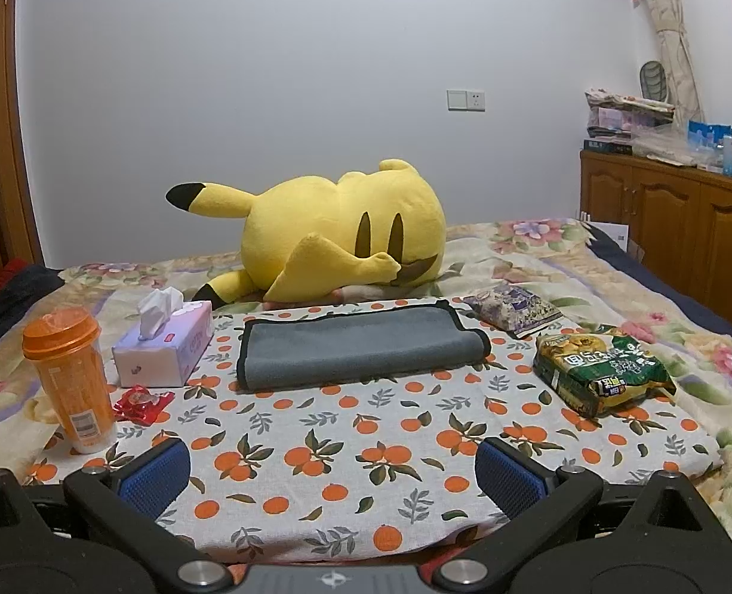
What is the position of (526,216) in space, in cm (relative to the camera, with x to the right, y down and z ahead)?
(76.1, -39.2, 198.9)

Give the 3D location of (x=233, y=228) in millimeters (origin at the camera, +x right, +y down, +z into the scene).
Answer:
(-562, -302, 1830)

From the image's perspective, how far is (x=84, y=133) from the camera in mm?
1575

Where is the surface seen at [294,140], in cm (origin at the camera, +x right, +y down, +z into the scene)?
(-28.8, -65.4, 174.9)

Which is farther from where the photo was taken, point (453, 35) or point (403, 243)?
point (453, 35)

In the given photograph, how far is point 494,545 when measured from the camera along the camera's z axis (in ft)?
0.212

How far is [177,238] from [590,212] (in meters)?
1.899

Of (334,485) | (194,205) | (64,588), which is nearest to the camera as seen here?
(64,588)

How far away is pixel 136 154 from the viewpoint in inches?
65.09

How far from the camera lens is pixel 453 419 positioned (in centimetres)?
42.5

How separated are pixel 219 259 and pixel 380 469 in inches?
34.12

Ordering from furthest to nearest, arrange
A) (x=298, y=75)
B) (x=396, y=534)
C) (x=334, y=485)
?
(x=298, y=75), (x=334, y=485), (x=396, y=534)

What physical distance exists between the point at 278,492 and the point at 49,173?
1999 mm

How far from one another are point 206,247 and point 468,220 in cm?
116.4

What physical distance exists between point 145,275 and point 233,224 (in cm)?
87.5

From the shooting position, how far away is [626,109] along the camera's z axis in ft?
5.186

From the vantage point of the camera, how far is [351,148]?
179.5cm

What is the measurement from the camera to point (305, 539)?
282mm

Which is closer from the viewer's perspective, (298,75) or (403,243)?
(403,243)

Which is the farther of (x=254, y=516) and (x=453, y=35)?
(x=453, y=35)

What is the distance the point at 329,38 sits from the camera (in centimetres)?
162.3

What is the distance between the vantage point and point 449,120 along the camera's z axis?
1.801 m

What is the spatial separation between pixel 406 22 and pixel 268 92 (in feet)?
2.178
